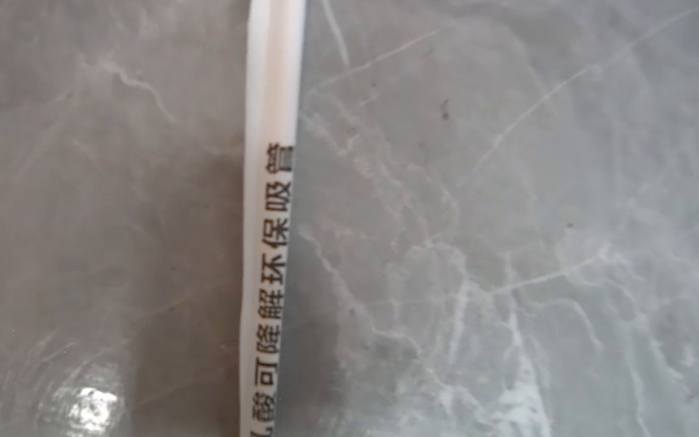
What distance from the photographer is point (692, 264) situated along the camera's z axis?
5.23 inches

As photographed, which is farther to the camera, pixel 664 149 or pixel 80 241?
pixel 664 149

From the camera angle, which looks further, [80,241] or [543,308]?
[543,308]

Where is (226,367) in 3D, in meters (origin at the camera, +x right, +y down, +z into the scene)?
(-0.030, 0.033, 0.109)

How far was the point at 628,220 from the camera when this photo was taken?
0.422 ft

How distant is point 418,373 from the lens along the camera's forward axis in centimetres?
12.0

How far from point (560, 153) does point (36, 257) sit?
124 millimetres

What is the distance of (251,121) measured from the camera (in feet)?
0.35

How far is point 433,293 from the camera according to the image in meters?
0.12

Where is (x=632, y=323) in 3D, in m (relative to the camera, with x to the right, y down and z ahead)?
(0.066, 0.024, 0.131)

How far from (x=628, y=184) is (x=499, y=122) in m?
0.03

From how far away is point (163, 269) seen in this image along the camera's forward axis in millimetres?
105

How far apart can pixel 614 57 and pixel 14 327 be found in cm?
15.1

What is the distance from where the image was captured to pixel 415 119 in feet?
0.38

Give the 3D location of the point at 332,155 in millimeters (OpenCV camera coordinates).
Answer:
(-5, -13, 112)

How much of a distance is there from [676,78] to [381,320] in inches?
3.35

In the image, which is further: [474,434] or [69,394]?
[474,434]

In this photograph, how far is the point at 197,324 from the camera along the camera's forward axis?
107mm

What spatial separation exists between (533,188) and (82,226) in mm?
105

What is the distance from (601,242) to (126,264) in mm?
112

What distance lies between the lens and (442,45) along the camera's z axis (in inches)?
4.55
